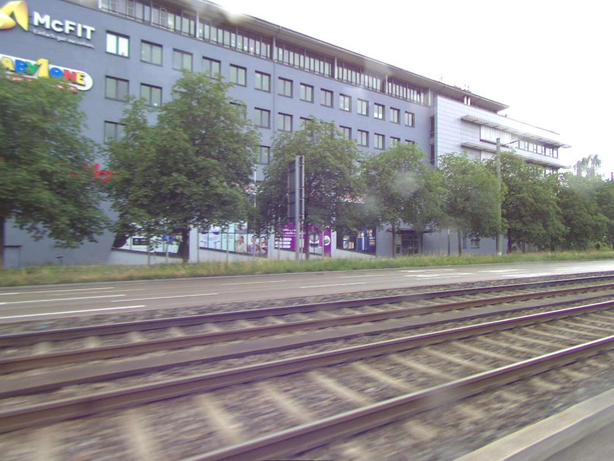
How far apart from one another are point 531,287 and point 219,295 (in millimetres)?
8697

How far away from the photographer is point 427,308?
816 centimetres

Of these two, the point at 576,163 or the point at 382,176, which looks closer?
the point at 382,176

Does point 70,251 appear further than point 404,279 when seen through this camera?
Yes

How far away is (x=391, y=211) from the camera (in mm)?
31431

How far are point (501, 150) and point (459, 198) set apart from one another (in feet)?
35.8

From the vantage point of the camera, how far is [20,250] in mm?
26548

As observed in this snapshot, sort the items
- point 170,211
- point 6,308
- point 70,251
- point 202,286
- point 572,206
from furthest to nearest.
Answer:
point 572,206 → point 70,251 → point 170,211 → point 202,286 → point 6,308

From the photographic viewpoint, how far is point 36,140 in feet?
52.8

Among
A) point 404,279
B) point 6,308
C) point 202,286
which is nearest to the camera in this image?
point 6,308

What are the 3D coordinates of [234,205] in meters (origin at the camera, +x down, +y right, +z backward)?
(-1.26, -3.81, -19.74)

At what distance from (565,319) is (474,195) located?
89.4 feet

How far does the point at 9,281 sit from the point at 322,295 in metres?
12.8

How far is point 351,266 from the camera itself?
2292 centimetres

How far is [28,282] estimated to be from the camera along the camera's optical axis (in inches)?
571

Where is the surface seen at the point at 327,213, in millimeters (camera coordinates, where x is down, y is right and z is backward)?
(-1346, 1608, -30230)

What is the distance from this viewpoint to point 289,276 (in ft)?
55.7

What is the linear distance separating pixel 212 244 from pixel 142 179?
51.2 ft

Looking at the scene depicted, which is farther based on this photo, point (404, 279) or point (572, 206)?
point (572, 206)

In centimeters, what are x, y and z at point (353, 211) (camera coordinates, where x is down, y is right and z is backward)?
(-133, 348, -2855)

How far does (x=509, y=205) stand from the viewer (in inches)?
1488

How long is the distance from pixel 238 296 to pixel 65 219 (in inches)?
456

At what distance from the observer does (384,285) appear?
36.1ft
